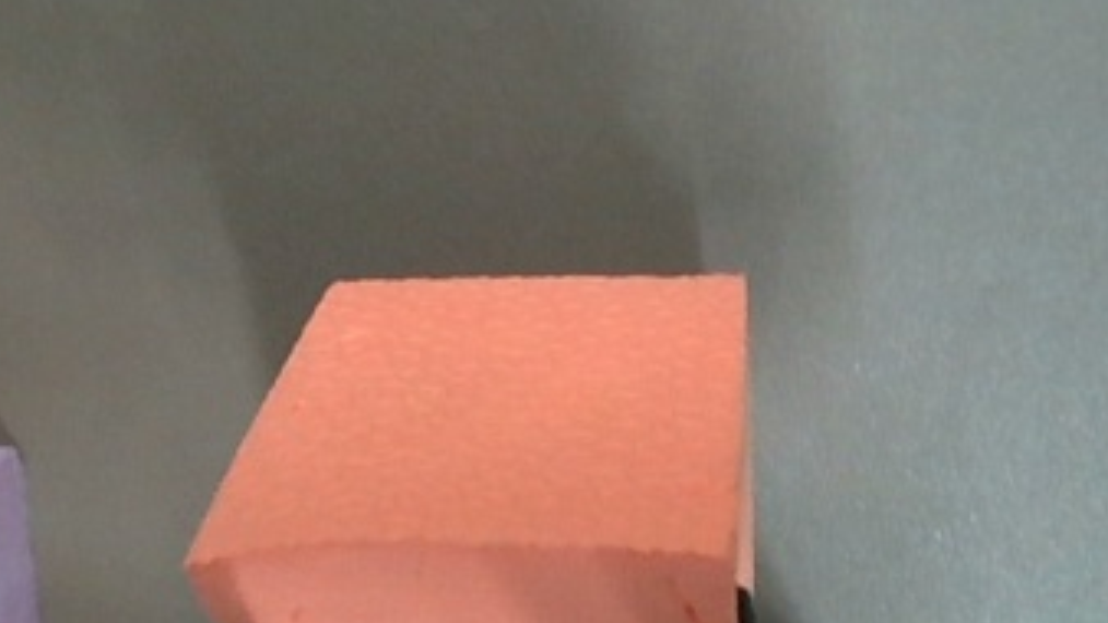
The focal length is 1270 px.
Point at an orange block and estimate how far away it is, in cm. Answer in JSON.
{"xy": [480, 522], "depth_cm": 12.4}
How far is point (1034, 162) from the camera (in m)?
0.193
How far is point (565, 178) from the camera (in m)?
0.202
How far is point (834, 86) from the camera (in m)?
0.195
